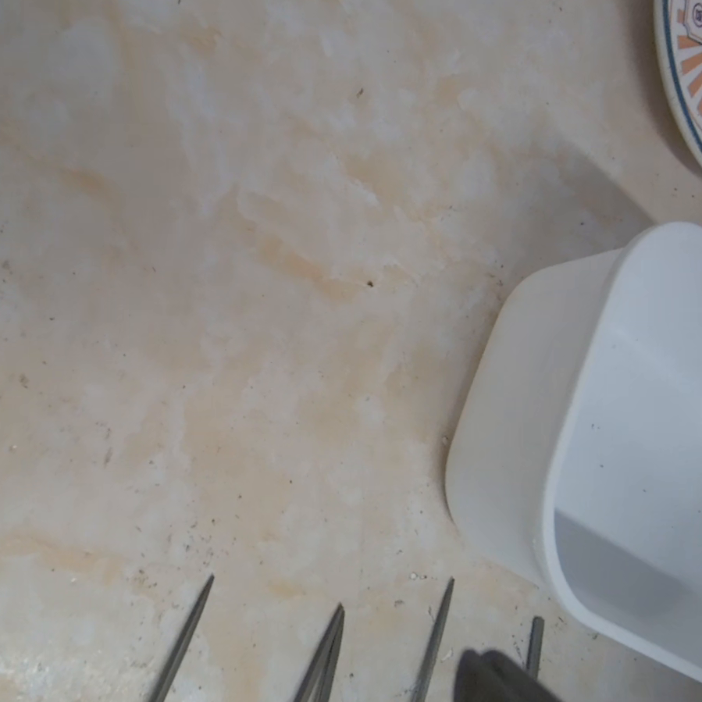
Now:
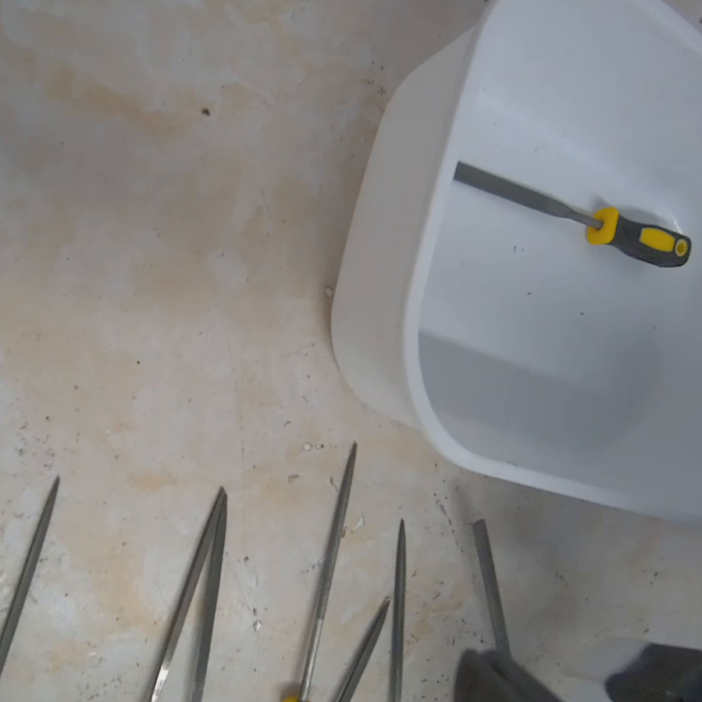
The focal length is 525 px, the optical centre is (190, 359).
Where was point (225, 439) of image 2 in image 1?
[348, 561]
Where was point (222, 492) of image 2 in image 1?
[340, 608]
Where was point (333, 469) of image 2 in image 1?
[432, 600]
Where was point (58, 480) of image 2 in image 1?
[211, 578]
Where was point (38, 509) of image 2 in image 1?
[191, 602]
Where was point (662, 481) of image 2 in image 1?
out of view
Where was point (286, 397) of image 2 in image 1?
[402, 530]
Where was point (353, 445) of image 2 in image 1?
[450, 580]
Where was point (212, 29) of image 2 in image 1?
[383, 222]
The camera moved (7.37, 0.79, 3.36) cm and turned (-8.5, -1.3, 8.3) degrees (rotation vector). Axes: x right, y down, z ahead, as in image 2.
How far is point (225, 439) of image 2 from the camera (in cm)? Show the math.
Same point in image 1: (348, 561)
Lens distortion: small, but non-square pixels can throw off triangulation
Estimated depth: about 21.8 cm
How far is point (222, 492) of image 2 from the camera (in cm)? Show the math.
Same point in image 1: (340, 608)
Lens distortion: small, but non-square pixels can throw off triangulation
Estimated depth: about 22.0 cm
